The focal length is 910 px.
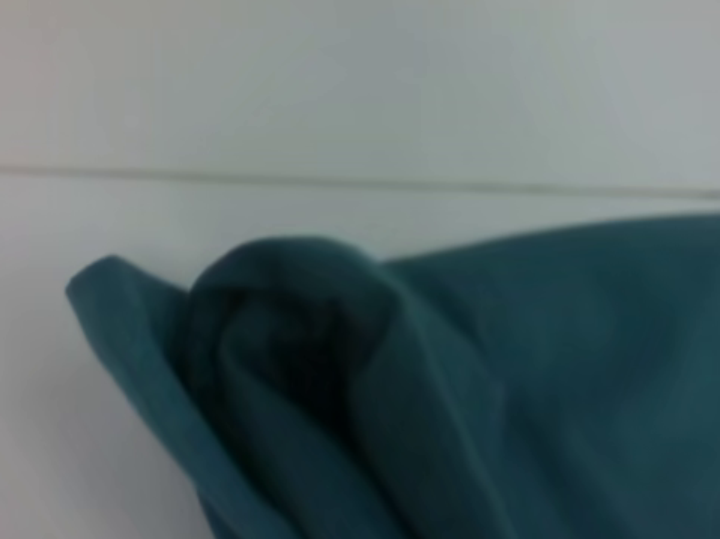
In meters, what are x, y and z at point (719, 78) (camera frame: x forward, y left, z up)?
(0.556, -0.209, 0.111)

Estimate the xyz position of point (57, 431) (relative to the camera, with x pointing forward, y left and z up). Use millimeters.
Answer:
(246, 83, -45)

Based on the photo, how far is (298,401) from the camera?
0.931 ft

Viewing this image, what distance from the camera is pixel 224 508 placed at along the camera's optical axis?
25.3 centimetres

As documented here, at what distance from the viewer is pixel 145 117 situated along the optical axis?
33.9 centimetres

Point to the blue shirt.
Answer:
(436, 442)

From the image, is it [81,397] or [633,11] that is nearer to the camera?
[81,397]

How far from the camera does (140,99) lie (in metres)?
0.345

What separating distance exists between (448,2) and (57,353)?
1.007 feet

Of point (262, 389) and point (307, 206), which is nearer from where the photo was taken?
point (262, 389)

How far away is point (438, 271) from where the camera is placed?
1.135 feet

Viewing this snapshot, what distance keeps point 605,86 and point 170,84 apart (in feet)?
0.804

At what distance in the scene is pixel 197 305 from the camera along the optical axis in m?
0.290

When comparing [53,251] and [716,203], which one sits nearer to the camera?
[53,251]

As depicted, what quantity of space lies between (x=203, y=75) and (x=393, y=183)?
3.45 inches

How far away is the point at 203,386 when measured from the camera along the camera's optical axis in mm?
278

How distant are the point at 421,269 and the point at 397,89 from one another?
0.110m

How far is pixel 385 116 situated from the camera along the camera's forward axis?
1.313ft
